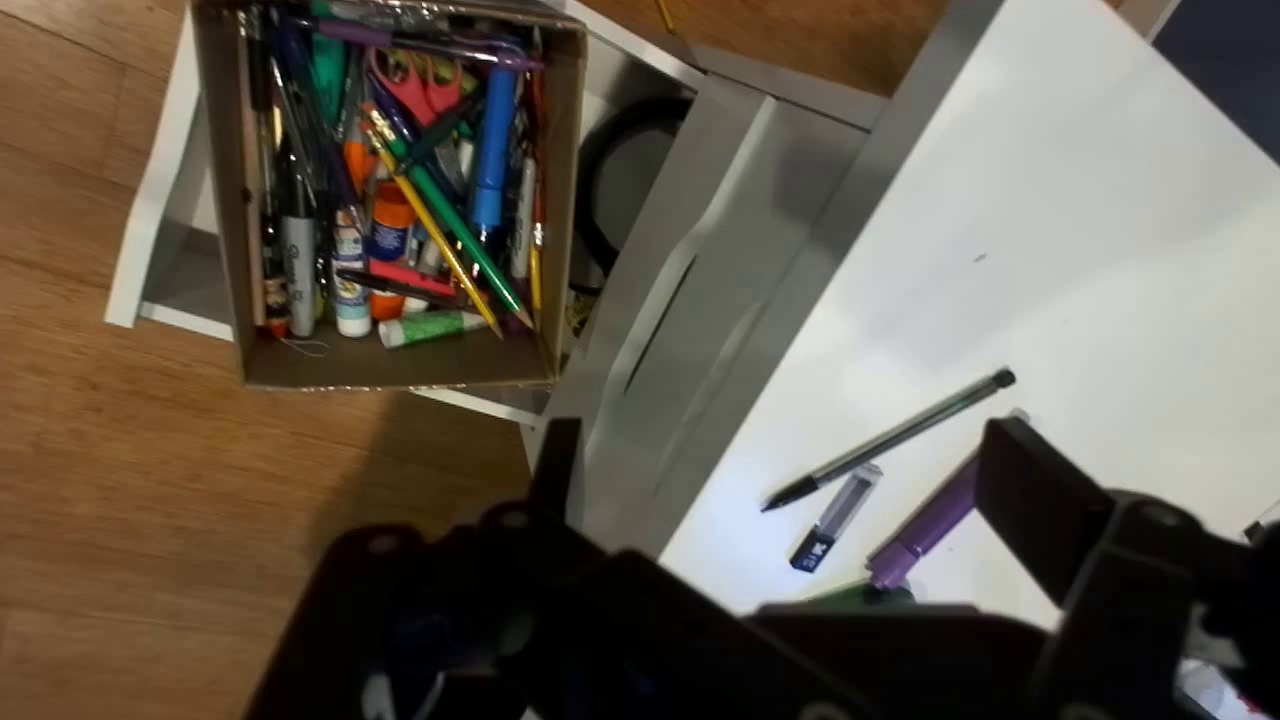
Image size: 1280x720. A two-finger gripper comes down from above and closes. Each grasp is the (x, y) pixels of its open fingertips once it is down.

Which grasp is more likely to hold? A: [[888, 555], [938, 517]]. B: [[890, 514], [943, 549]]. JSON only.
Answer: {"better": "B", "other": "too_narrow"}

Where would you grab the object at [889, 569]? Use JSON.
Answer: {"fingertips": [[890, 518], [934, 553]]}

